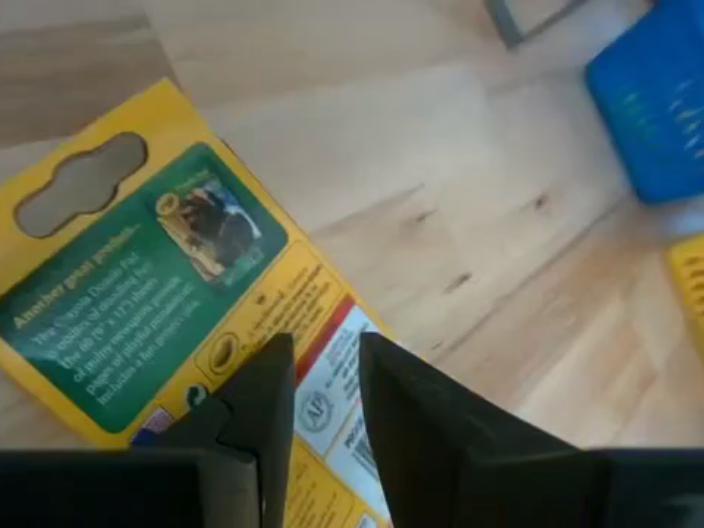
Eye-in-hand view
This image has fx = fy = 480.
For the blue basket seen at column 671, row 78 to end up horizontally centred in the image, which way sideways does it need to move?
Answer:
Left
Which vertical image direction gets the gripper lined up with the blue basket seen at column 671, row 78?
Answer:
Up
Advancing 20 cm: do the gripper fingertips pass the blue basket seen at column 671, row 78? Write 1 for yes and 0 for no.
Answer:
1
